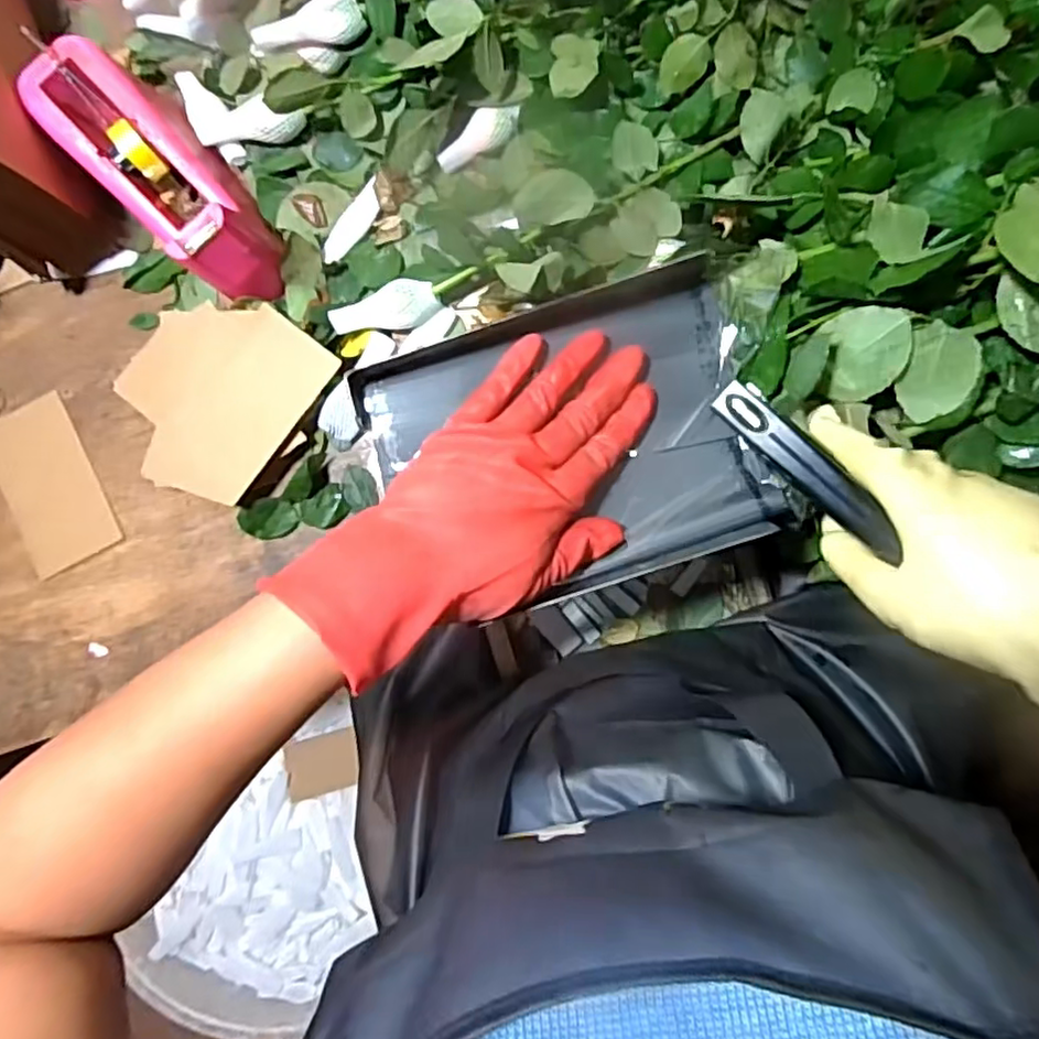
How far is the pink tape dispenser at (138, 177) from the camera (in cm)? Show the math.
Edges: (39, 50), (283, 294)
Real span ≈ 25.2 cm
Span in the image = √((283 − 39)² + (294 − 50)²) = 345 px
Focal length ≈ 700 px
Distance = focal length × real span / span in the image = 700 × 25.2 / 345 = 51.1 cm
